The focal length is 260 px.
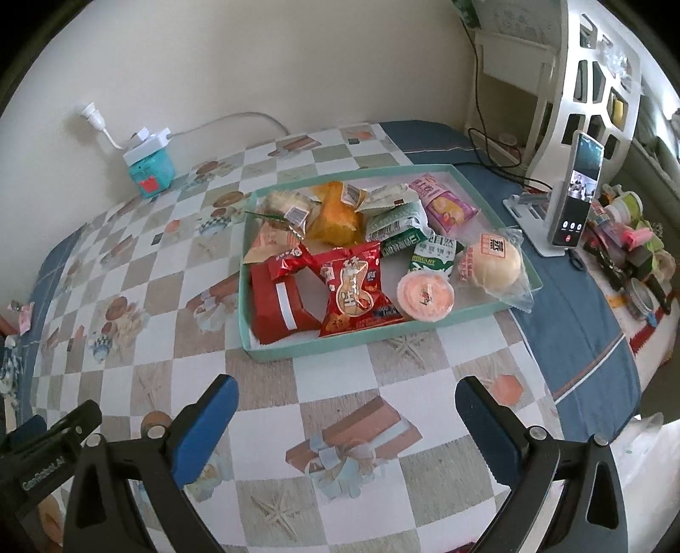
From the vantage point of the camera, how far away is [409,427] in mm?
183

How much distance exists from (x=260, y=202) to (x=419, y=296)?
249 mm

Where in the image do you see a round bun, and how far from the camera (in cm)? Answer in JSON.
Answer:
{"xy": [495, 260], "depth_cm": 20.1}

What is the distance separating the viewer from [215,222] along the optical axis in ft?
1.103

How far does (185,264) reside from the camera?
297mm

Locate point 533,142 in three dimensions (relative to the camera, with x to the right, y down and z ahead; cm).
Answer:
(36.3, -30.2, 33.5)

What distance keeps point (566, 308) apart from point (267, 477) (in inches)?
13.92

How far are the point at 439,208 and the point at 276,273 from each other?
0.190m

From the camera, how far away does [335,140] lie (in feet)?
1.452

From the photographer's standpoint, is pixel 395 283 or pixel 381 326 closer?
pixel 381 326

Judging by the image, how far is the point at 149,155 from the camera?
1.181ft

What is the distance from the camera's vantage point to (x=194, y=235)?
1.068ft

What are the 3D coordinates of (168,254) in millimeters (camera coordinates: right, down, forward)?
(-254, -65, 312)

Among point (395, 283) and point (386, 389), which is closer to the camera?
point (386, 389)

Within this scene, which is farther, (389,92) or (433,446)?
(389,92)

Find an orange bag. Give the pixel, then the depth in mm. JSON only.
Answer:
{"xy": [336, 217], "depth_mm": 253}

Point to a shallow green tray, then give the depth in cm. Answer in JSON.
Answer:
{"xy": [272, 354], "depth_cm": 21.2}

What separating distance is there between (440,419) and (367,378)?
70 millimetres

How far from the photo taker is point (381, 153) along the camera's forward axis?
404 millimetres

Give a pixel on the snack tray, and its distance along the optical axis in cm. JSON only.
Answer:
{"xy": [323, 347], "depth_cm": 21.7}

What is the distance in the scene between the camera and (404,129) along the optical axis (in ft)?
1.540

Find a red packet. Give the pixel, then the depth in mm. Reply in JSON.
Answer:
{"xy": [279, 300], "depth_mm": 222}
